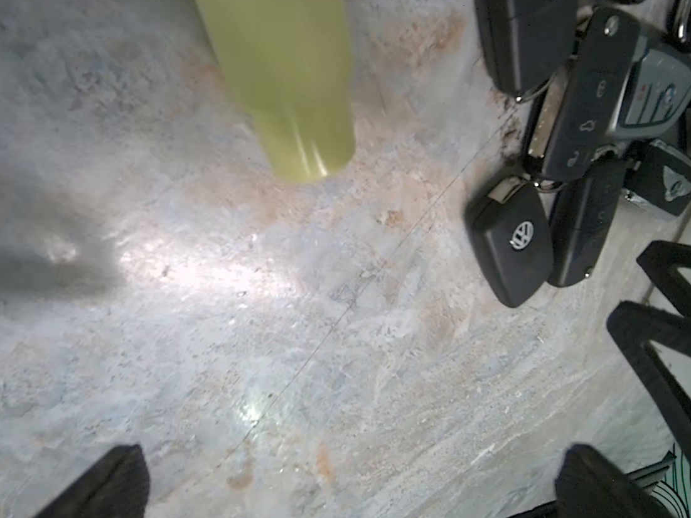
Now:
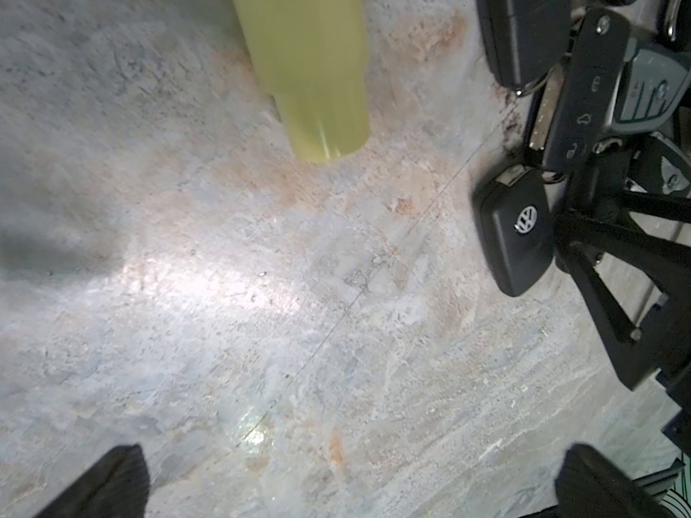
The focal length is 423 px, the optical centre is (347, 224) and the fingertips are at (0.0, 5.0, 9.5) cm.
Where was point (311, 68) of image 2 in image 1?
[286, 84]
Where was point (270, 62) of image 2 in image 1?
[242, 79]
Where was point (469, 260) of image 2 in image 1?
[463, 270]
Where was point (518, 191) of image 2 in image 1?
[512, 207]
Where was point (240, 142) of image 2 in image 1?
[214, 158]
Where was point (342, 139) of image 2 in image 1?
[324, 157]
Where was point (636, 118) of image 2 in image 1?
[640, 123]
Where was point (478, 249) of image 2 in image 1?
[473, 259]
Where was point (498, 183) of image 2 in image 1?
[491, 199]
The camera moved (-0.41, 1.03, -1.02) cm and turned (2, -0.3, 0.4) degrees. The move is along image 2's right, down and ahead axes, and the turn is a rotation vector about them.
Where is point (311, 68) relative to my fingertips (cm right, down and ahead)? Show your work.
Same point in image 1: (286, 84)
Lens distortion: small
Corrected for the turn = (286, 84) rotated by (-2, 0.3, -0.4) degrees = (288, 101)
Shift in y = 101 - 68 = 33 px
Pixels from centre = 101 - 224 = -123 px
Depth = (focal length * move down - pixels from centre * move ahead) / shift = (423 * 1.03 - (-123) * (-1.02)) / 33 = (435.69 - 125.46) / 33 = 310.23 / 33 = 9.4 cm
Right of the camera: about -0.8 cm
Down from the camera: about -3.2 cm
Offset = (right, down, depth) - fingertips = (-0.8, -3.2, 9.4) - (0.0, 5.0, 9.5) = (-0.8, -8.2, -0.1) cm
Between the fingers? no
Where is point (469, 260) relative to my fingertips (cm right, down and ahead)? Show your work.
Same point in image 1: (463, 270)
Lens distortion: small
Corrected for the turn = (463, 270) rotated by (-2, 0.3, -0.4) degrees = (466, 284)
Shift in y = 284 - 260 = 24 px
Pixels from centre = 284 - 224 = 60 px
Depth = (focal length * move down - pixels from centre * move ahead) / shift = (423 * 1.03 - 60 * (-1.02)) / 24 = (435.69 - (-61.2)) / 24 = 496.89 / 24 = 20.7 cm
Right of the camera = (x - centre x) * depth / focal length = (469 - 347) * 20.7 / 423 = 6.0 cm
Down from the camera = (y - centre y) * depth / focal length = (260 - 224) * 20.7 / 423 = 1.8 cm
Offset = (right, down, depth) - fingertips = (6.0, 1.8, 20.7) - (0.0, 5.0, 9.5) = (6.0, -3.2, 11.2) cm
Between the fingers? no
